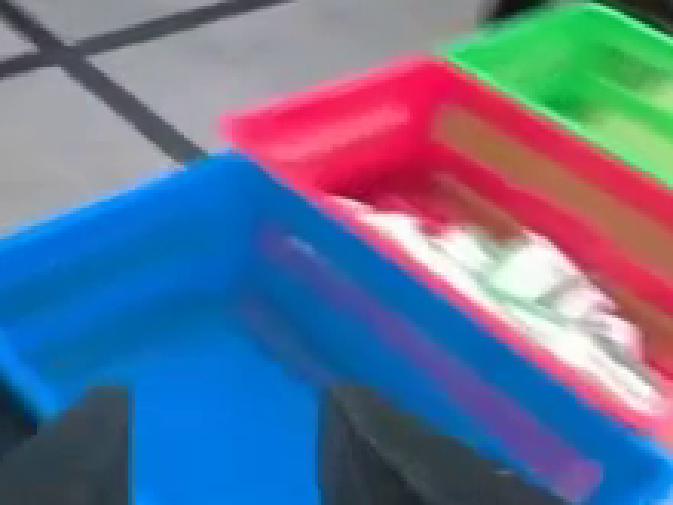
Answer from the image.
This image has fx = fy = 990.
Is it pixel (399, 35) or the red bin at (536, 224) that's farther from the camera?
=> pixel (399, 35)
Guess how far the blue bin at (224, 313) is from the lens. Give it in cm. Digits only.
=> 31.7
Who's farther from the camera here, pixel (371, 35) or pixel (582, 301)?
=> pixel (371, 35)
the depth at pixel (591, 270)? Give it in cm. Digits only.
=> 36.3
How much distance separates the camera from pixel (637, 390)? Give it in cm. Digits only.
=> 32.6
